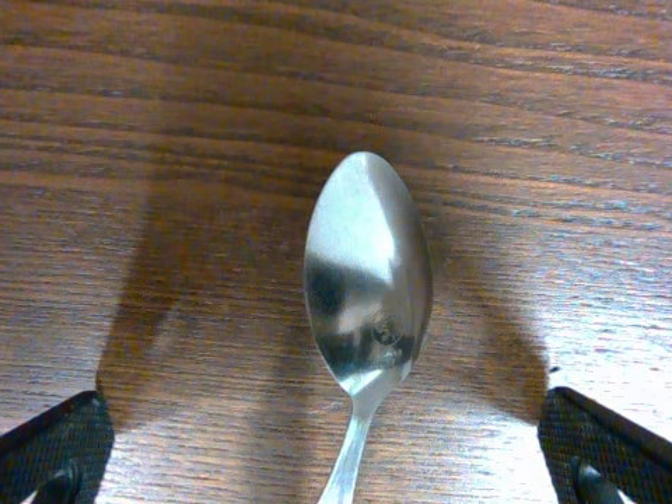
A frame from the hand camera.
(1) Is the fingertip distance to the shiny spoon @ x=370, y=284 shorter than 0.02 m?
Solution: Nope
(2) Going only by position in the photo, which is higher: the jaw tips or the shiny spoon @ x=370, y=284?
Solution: The shiny spoon @ x=370, y=284
